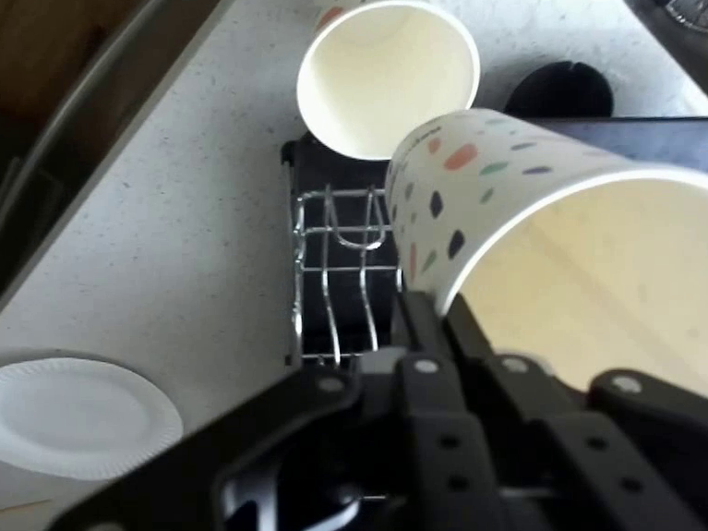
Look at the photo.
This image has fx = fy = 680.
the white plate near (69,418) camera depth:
698 mm
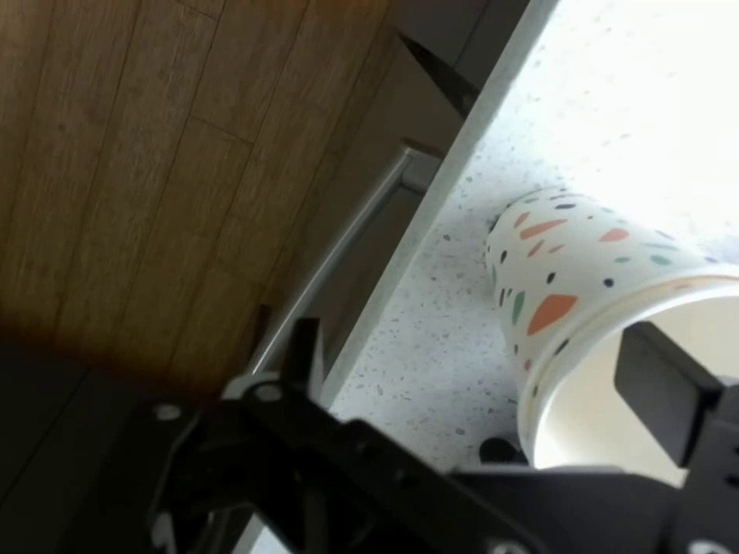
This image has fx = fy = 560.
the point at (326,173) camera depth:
1185 mm
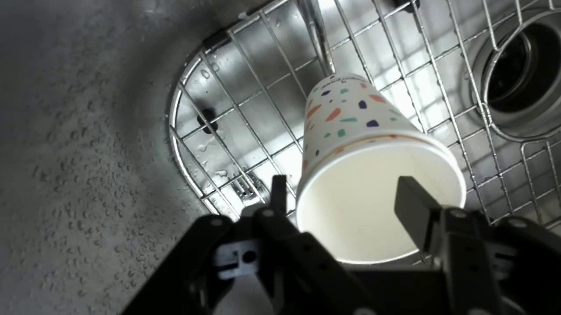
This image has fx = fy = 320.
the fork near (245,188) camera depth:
304 mm
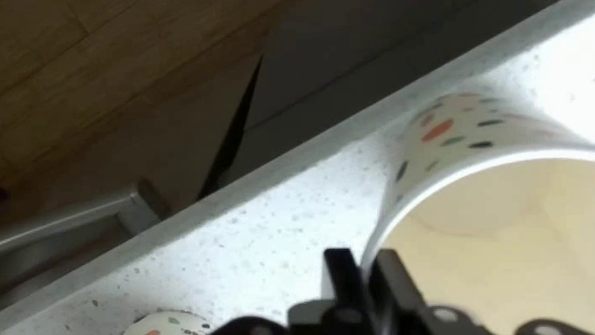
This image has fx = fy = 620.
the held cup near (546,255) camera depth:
225 mm
